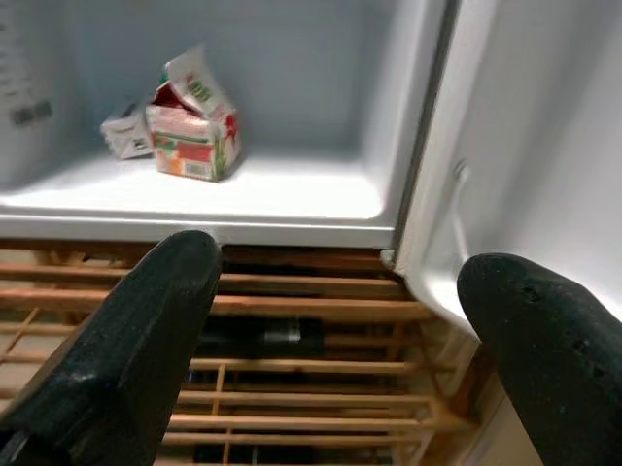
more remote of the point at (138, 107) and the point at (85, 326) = The point at (138, 107)
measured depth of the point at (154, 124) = 14.8 in
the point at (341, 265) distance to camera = 14.9 in
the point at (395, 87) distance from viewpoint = 13.2 in
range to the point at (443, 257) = 9.3 in
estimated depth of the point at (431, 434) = 19.8 in
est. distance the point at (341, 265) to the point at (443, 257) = 6.0 in
